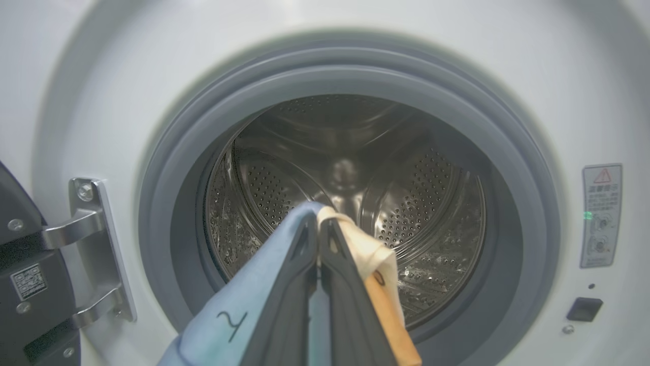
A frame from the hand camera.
| lens-to-spot at (158,77) distance | 13.9 cm |
| lens-to-spot at (414,38) distance | 12.7 cm |
| lens-to-spot at (265,76) distance | 13.8 cm |
| lens-to-spot at (571,222) distance | 15.5 cm |
| lens-to-spot at (515,280) distance | 17.4 cm |
